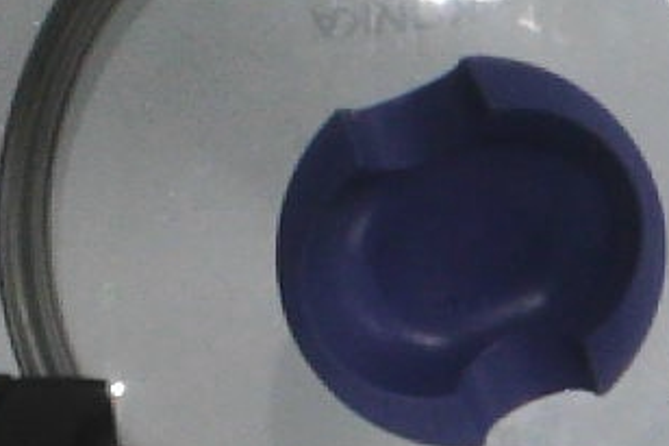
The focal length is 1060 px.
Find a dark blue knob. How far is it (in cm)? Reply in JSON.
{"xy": [474, 223], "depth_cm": 17.2}
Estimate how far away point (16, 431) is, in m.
0.092
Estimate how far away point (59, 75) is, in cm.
21.6
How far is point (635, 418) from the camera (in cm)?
22.5
